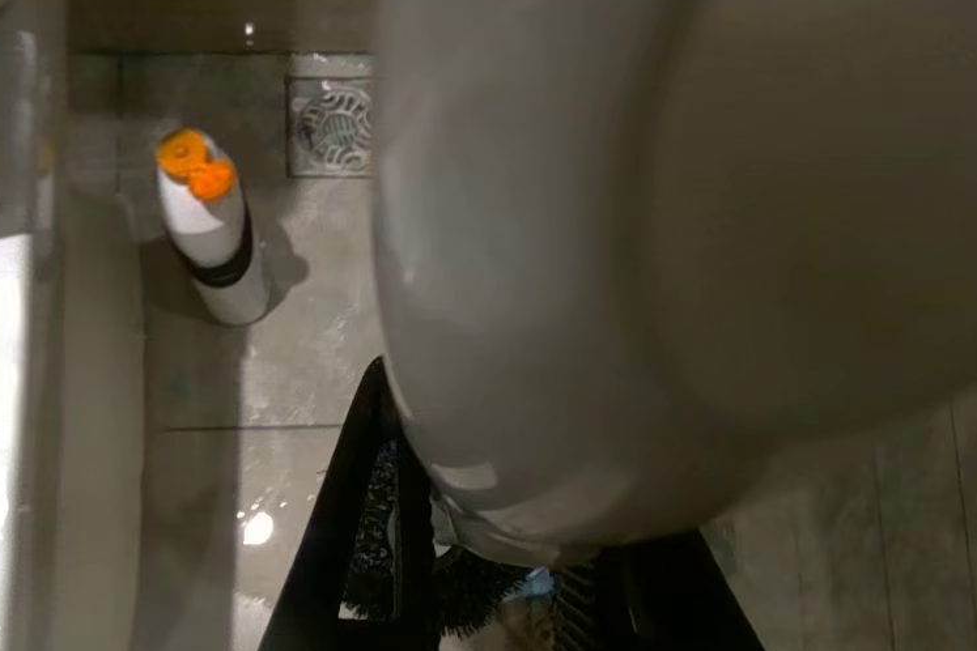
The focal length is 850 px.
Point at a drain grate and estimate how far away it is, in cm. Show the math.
Location: (327, 100)
Opposite edges: (330, 79), (330, 177)
Span in the image = 177 − 79 = 98 px
Physical span ≈ 9.7 cm
Depth = focal length × physical span / span in the image = 850 × 9.7 / 98 = 84.1 cm
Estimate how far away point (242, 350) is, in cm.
76.1
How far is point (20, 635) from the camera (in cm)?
34.4
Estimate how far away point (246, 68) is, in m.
0.80
